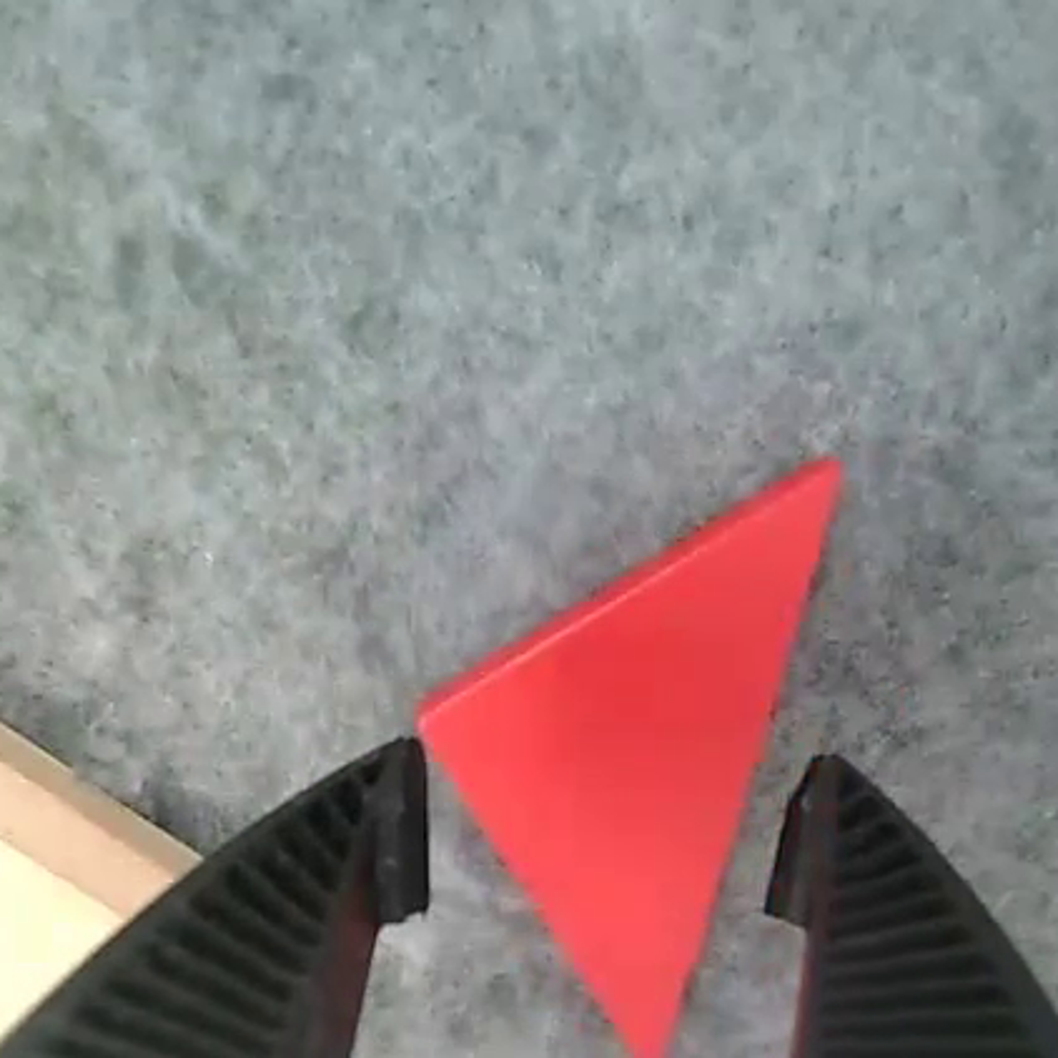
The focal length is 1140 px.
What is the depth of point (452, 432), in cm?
16.2
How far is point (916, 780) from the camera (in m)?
0.183
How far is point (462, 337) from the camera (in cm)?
15.8
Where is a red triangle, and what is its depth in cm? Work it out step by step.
Pixel: (658, 728)
Opposite edges: (454, 679), (757, 771)
Span in pixels = sqrt((757 - 454)**2 + (771 - 679)**2) = 317 px
Actual span ~ 4.9 cm
Distance = focal length * actual span / span in pixels = 1140 * 4.9 / 317 = 17.6 cm
